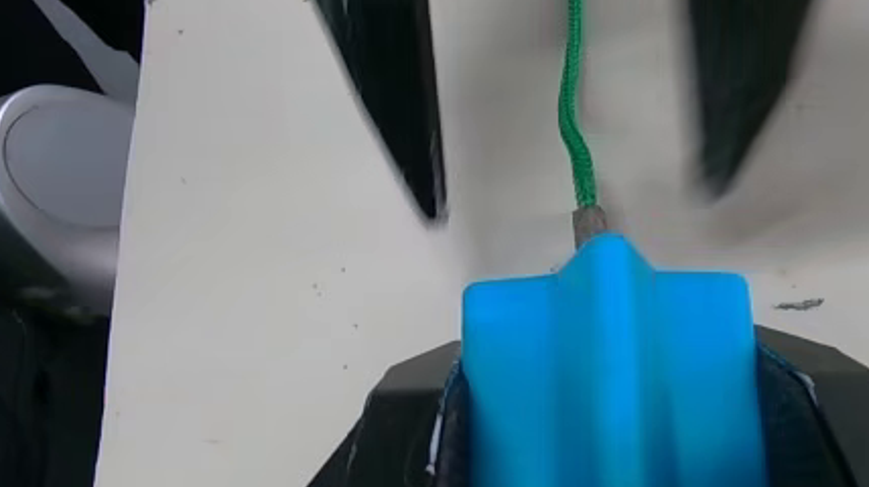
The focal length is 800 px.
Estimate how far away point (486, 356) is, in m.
0.084
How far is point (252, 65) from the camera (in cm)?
13.6
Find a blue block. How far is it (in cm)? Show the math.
Position in the image: (610, 368)
Edges: (471, 394), (757, 380)
Span in pixels = √((757 - 471)² + (394 - 380)²) = 286 px
True span ≈ 2.9 cm
Depth = focal length × true span / span in pixels = 800 × 2.9 / 286 = 8.1 cm
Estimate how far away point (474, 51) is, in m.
0.126
